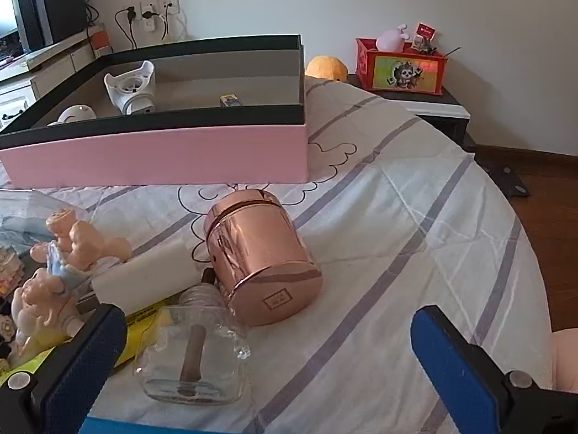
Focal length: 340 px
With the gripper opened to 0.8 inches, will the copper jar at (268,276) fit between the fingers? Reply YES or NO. NO
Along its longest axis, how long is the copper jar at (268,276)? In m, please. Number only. 0.066
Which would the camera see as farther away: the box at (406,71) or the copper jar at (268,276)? box
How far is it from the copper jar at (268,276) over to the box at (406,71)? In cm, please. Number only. 125.1
